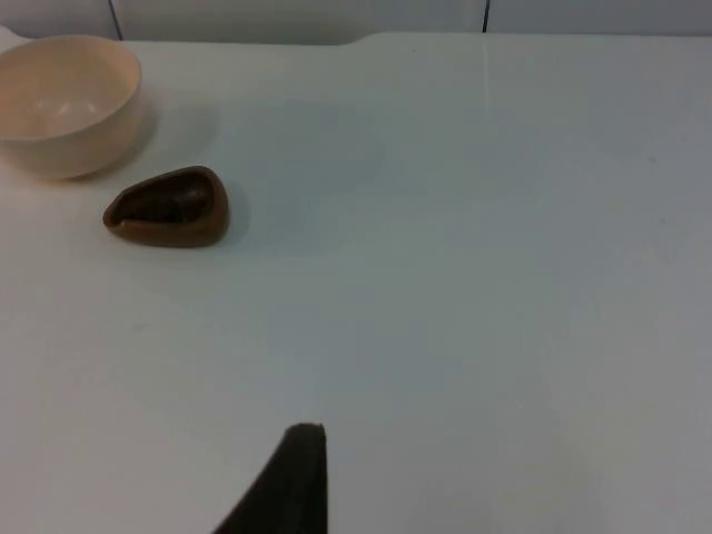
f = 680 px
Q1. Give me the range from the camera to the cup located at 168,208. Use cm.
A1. 53.4 centimetres

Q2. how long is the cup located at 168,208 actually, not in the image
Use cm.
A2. 9.2 centimetres

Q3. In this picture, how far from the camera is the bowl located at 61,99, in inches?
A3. 24.6 inches

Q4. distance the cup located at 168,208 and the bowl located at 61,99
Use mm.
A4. 188 millimetres

